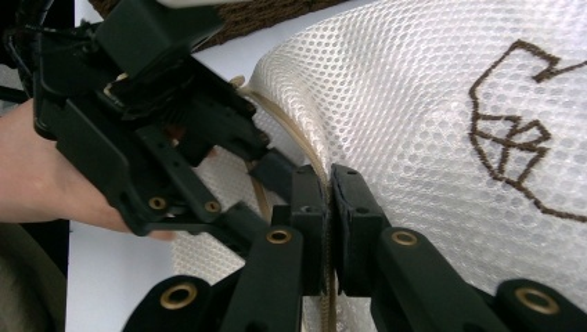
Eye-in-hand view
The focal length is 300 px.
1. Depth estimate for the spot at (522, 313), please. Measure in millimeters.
Depth: 50 mm.
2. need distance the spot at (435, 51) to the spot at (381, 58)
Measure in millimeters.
Approximately 27 mm.
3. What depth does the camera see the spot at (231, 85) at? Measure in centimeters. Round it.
18 cm, roughly.
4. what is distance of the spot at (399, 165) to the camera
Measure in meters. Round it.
It's about 0.14 m away.
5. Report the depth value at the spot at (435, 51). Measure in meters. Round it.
Around 0.15 m.
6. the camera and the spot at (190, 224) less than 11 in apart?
yes
